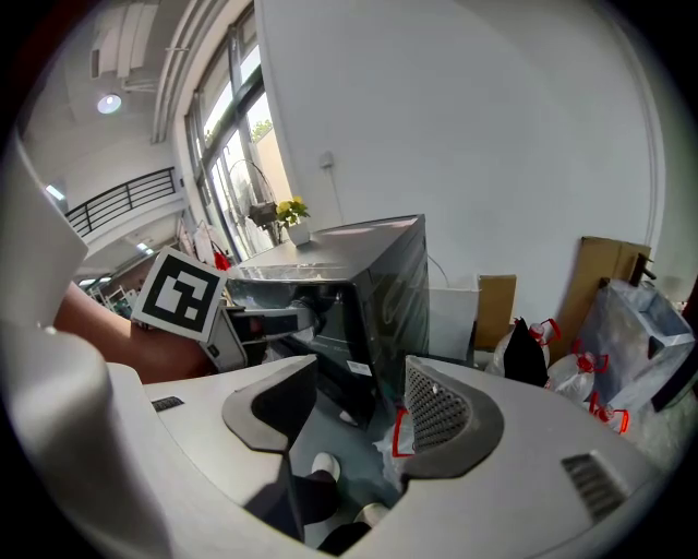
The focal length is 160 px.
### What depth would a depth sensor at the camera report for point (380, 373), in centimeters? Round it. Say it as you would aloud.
Twenty-five centimetres

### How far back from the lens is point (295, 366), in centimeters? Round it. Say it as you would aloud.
Eight centimetres

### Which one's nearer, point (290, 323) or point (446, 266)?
Point (290, 323)

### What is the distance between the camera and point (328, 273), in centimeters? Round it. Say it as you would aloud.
Twenty-two centimetres

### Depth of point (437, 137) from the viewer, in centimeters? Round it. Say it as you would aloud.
Fifty-seven centimetres

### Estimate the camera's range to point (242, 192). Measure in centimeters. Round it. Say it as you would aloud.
One hundred ninety-four centimetres

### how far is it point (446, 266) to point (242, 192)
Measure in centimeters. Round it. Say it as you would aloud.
Two hundred sixty-seven centimetres

